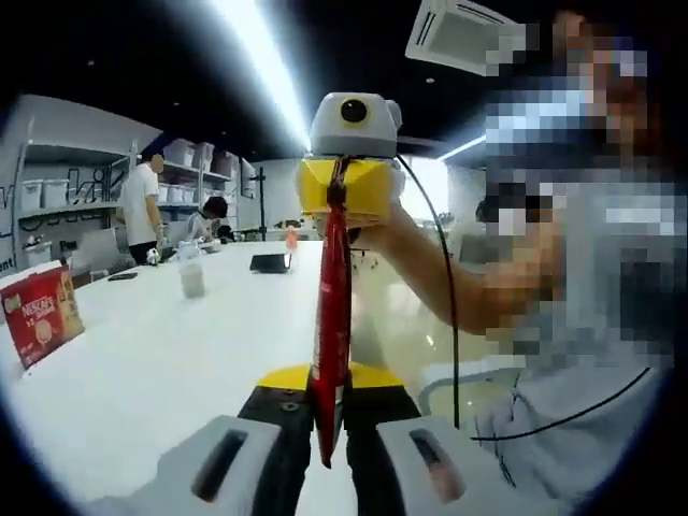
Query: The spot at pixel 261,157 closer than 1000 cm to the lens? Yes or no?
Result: Yes.
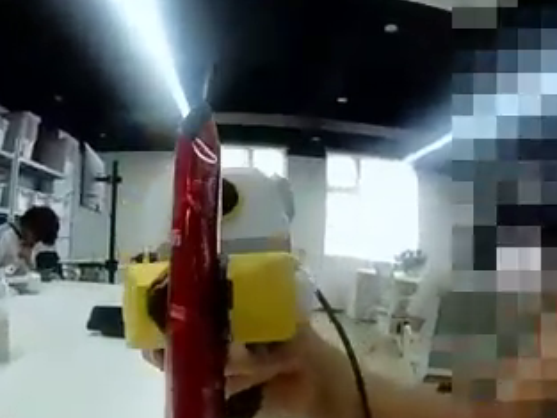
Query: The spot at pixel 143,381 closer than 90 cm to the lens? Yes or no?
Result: Yes.
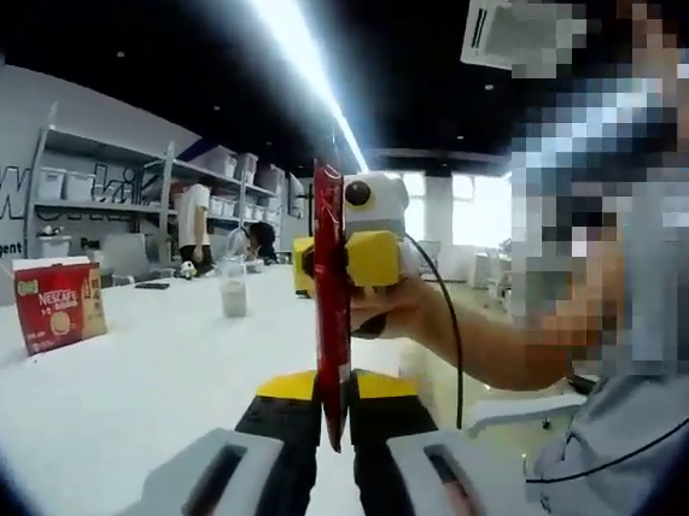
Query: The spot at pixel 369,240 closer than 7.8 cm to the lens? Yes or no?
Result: No.
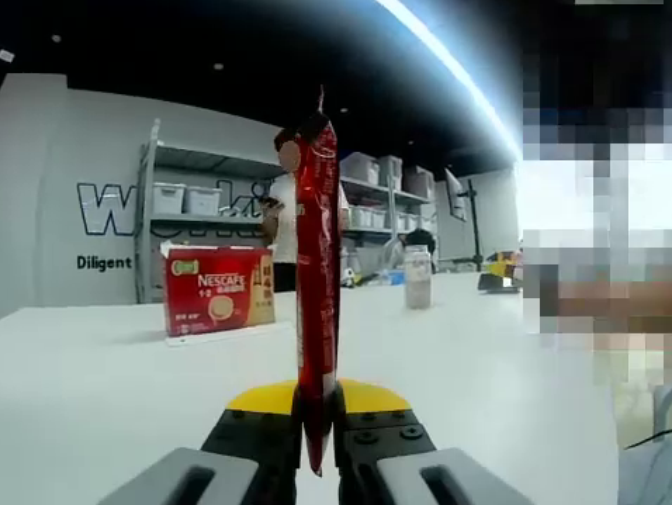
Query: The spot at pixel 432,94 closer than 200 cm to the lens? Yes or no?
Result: No.
